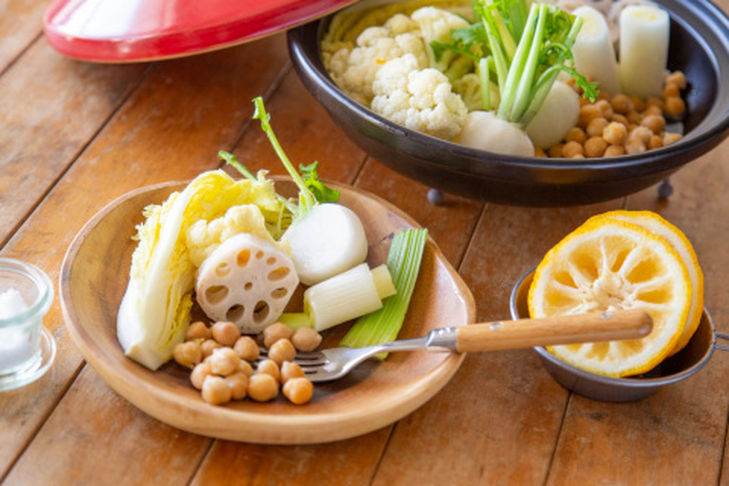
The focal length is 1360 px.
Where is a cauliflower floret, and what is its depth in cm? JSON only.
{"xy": [227, 230], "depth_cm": 69.7}
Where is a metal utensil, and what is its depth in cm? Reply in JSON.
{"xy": [486, 340], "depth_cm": 66.1}
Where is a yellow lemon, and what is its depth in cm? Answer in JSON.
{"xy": [614, 286], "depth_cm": 69.5}
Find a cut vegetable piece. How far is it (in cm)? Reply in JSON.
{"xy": [400, 301], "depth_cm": 72.2}
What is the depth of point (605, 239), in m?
0.704
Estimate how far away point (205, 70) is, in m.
0.934
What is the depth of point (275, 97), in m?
0.919
